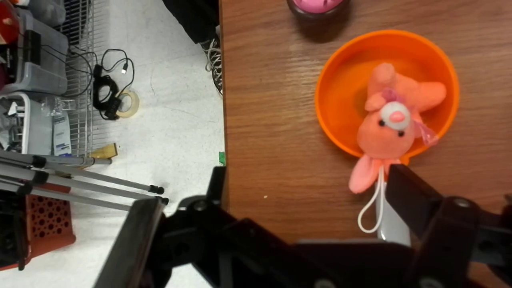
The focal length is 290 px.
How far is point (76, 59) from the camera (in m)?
1.175
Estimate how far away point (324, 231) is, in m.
0.234
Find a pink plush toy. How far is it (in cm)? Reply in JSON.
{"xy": [401, 96], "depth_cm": 19.4}
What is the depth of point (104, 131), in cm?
122.4
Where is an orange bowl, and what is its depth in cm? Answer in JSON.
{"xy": [401, 48], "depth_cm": 20.8}
